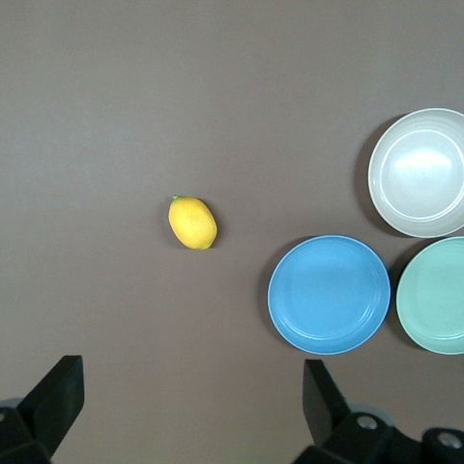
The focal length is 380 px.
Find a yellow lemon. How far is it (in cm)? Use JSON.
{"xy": [192, 222], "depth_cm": 54.5}
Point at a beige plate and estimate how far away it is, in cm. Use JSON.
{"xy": [432, 173], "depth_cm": 59.2}
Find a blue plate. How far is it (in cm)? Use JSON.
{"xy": [329, 294], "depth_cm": 62.1}
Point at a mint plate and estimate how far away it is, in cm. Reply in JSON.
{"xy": [457, 296], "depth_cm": 62.3}
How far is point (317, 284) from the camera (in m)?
0.62
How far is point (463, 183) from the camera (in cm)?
59.4
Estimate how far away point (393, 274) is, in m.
0.62
